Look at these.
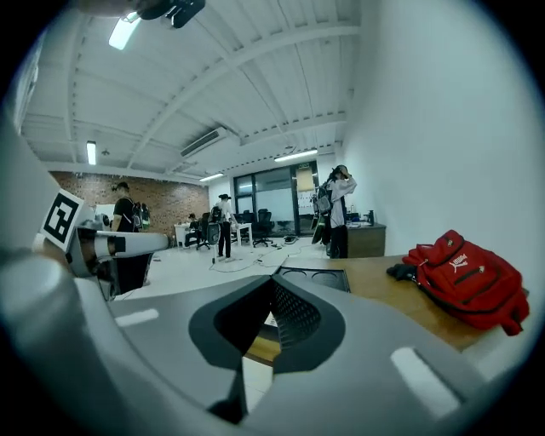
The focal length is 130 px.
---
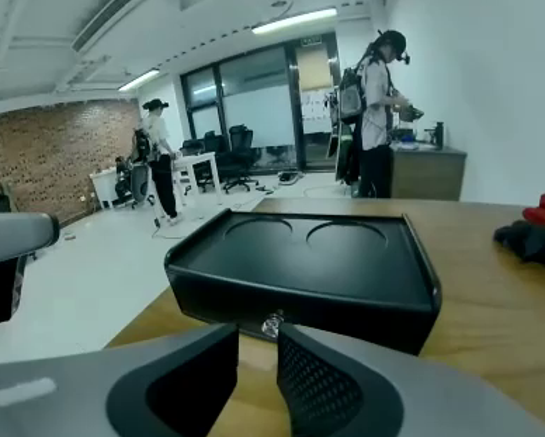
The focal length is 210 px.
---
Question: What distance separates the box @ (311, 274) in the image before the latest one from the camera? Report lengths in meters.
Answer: 0.41 m

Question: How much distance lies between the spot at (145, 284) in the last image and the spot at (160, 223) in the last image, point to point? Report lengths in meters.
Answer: 1.28 m

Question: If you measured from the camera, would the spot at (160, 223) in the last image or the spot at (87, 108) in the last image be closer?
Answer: the spot at (160, 223) in the last image

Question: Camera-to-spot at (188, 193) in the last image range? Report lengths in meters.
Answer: 3.56 m

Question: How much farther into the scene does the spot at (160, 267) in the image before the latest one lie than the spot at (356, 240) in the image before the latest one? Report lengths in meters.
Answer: 0.81 m

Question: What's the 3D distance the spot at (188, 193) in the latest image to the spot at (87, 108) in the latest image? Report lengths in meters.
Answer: 3.10 m

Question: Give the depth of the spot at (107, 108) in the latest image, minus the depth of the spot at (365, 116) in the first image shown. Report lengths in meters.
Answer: 2.44 m

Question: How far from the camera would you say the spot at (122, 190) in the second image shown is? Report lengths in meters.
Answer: 3.64 m

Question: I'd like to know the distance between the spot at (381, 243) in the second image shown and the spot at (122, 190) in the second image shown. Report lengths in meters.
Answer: 4.63 m

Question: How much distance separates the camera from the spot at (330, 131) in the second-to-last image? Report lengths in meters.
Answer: 2.69 m

